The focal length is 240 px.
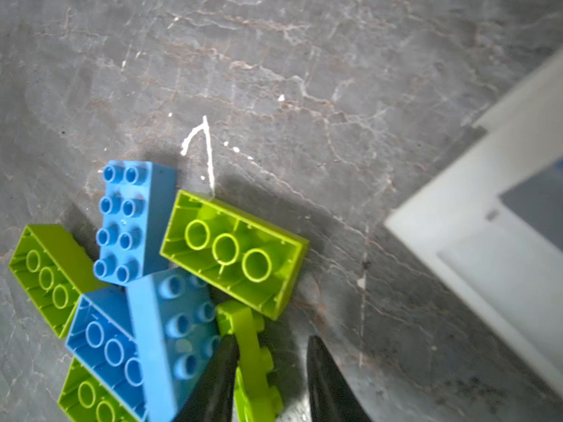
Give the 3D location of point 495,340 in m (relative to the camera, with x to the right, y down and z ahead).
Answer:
(0.084, 0.047, 0.096)

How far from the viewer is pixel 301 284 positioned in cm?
11.7

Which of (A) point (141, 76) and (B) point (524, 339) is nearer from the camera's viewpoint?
(B) point (524, 339)

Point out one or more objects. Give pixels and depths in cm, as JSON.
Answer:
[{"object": "green lego", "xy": [251, 351], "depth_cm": 10.5}]

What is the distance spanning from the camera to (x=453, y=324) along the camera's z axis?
0.100 metres

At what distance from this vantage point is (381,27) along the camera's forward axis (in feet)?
0.361

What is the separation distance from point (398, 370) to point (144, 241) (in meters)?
0.134

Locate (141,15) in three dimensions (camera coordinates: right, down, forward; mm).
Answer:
(-92, -119, 152)

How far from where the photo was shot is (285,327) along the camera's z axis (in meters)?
0.119

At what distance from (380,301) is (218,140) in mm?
112

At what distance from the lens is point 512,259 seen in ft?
0.196

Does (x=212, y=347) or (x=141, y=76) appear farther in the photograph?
(x=141, y=76)

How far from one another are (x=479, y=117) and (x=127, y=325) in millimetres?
188

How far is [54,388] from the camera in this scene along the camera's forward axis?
0.168m

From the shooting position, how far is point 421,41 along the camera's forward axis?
105mm

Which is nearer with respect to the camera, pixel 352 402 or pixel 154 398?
pixel 352 402

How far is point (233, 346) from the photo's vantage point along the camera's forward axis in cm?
8.4

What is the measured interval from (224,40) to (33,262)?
178 mm
